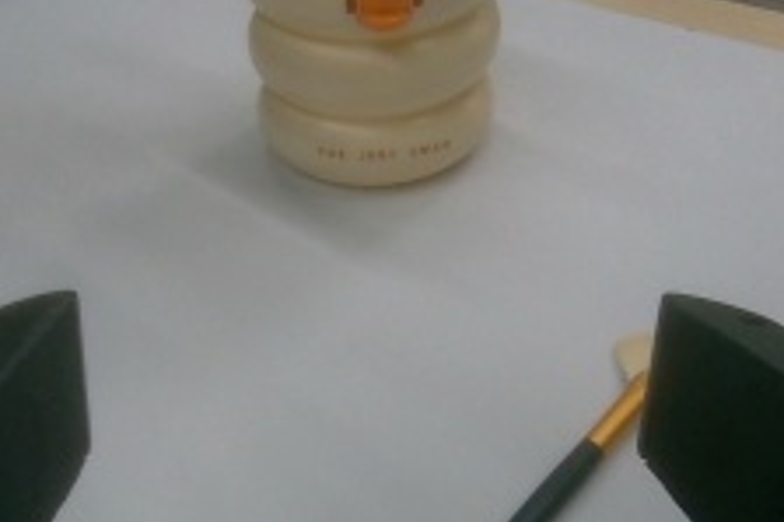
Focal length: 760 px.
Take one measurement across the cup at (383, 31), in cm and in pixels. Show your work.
Physical size ≈ 9.6 cm
Endpoints: (250, 31), (498, 31)
Apparent size = 498 - 250 = 248 px
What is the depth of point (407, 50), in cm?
27.6
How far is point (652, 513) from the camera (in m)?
0.20
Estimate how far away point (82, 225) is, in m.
0.32
